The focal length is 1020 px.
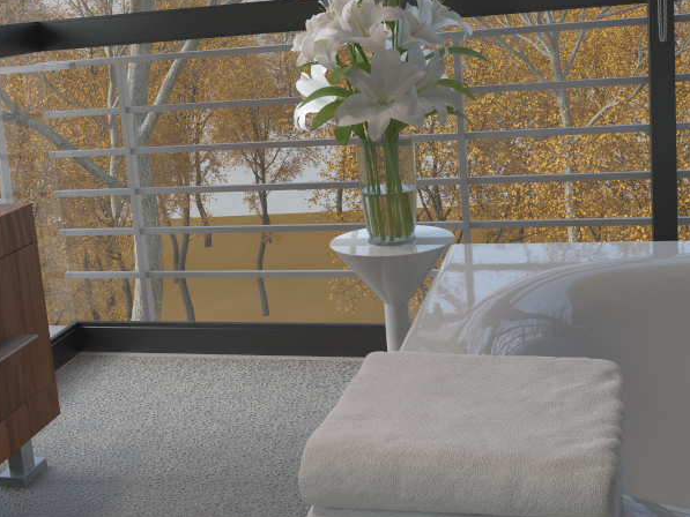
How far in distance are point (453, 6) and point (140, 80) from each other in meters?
13.8

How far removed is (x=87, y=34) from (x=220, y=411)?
1215mm

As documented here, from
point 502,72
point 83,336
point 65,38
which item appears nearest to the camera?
point 65,38

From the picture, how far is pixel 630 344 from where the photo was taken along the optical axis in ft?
6.73

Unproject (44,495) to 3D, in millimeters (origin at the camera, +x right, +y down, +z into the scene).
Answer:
(-701, 554, 2389)

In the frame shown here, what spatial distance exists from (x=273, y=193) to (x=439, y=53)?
2.81m

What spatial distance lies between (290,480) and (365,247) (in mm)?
573

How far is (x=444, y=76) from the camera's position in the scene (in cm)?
257

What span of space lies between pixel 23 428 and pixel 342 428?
1.21 metres

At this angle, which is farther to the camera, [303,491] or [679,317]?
[679,317]

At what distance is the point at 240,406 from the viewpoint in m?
2.83

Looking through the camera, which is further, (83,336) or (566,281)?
(83,336)

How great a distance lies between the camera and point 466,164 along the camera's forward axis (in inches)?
254

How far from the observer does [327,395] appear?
2868mm

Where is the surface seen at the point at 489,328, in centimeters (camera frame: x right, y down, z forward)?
(25, 12, 182)

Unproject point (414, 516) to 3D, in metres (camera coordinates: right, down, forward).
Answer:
(0.07, 0.26, 1.08)

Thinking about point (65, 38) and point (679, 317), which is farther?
point (65, 38)

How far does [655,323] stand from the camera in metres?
2.07

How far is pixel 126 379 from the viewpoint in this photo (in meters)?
3.09

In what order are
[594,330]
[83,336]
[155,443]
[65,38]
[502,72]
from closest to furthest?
[594,330]
[155,443]
[65,38]
[83,336]
[502,72]

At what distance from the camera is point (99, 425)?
2763mm

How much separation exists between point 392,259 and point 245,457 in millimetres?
608

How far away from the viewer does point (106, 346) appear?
10.9 feet
